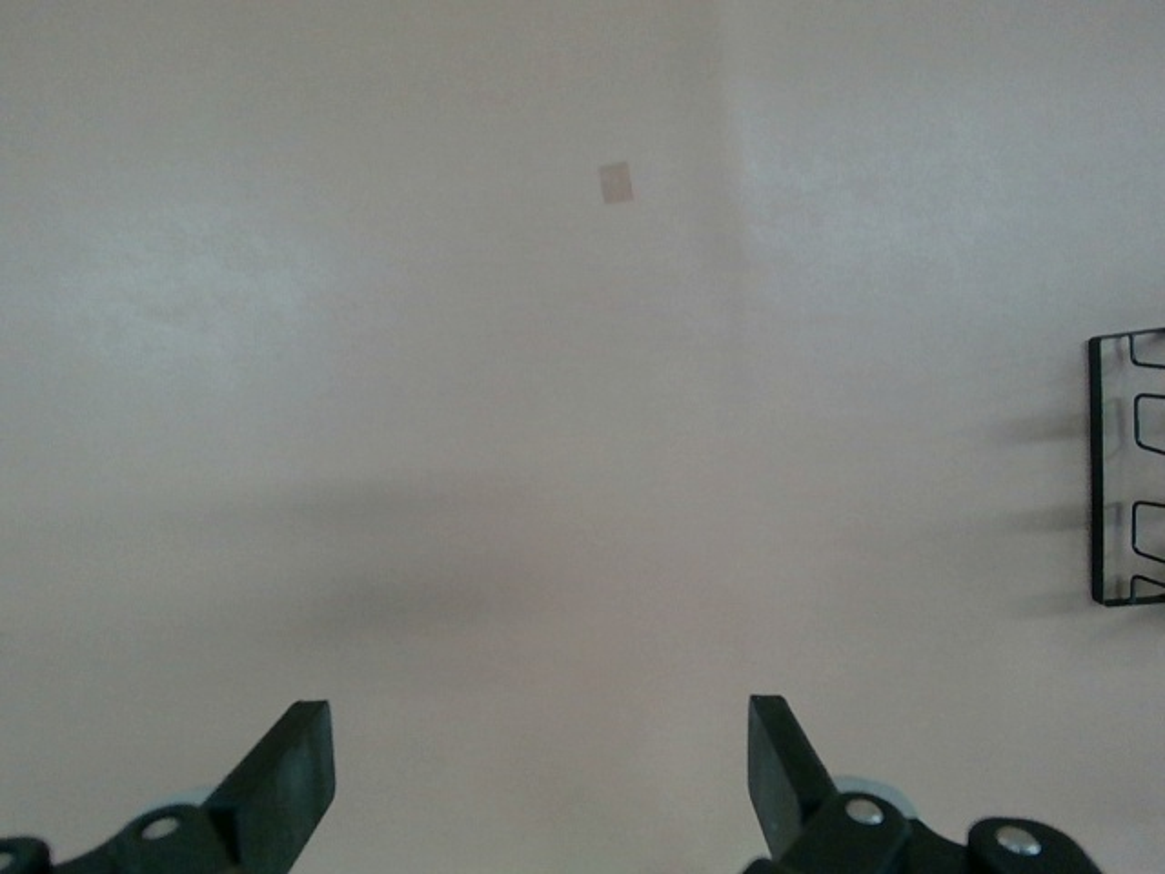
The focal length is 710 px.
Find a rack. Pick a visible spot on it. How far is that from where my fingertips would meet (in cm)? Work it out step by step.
Where the fingertips would meet: pixel (544, 711), depth: about 16.4 cm
Rack: pixel (1125, 363), depth: about 56.4 cm
Forward = object depth - fingertip depth = 56.4 - 16.4 = 40.0 cm
Right of the fingertips: about 44.4 cm
Down from the fingertips: about -12.8 cm
Distance = sqrt(forward^2 + right^2 + down^2) = sqrt(40.0^2 + 44.4^2 + (-12.8)^2) = 61.1 cm
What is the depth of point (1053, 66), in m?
0.536
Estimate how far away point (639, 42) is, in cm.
54.5
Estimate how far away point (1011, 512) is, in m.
0.587
